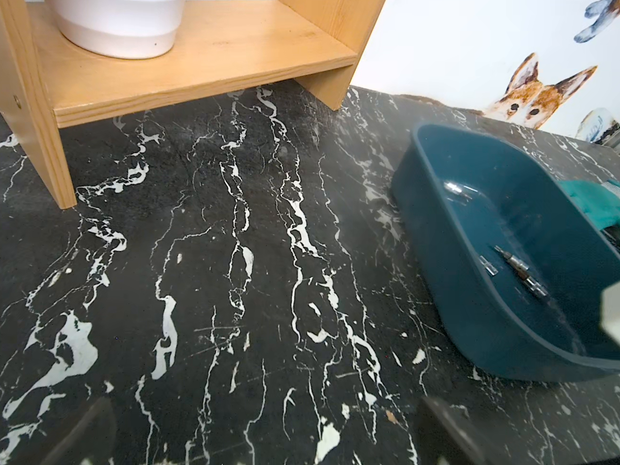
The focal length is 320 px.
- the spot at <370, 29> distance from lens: 15.3 in
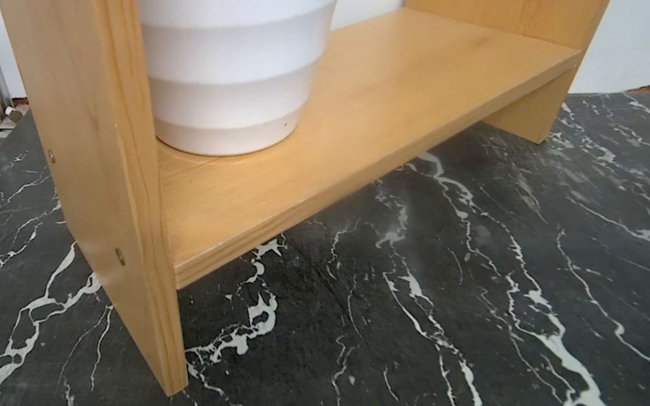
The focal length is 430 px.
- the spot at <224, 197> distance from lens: 7.7 in
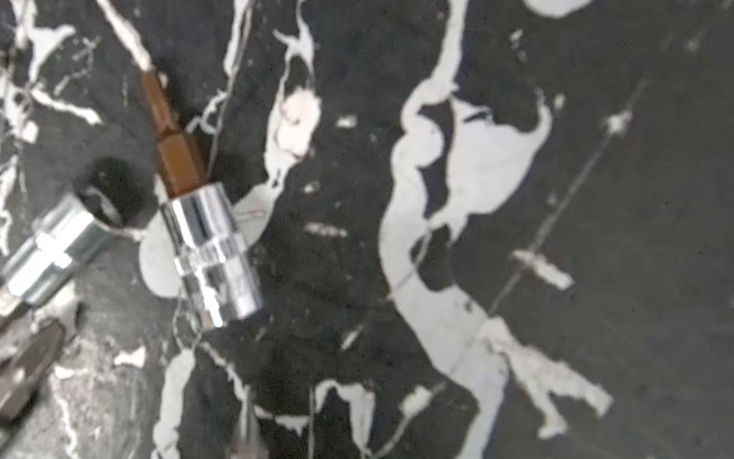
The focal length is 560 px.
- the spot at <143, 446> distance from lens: 3.7 in
